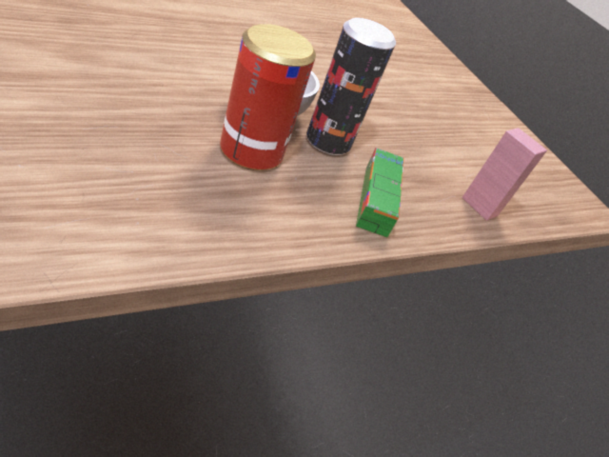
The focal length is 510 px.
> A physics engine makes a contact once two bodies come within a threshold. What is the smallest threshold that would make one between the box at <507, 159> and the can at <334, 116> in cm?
13.5
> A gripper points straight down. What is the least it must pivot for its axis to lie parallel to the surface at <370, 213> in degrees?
1
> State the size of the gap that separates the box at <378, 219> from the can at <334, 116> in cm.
2.6
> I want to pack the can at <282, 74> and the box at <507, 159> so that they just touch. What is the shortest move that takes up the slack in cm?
20.7
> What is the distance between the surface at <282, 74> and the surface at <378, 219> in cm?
15.6
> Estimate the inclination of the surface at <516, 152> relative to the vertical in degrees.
0
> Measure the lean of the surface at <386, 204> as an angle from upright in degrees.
90
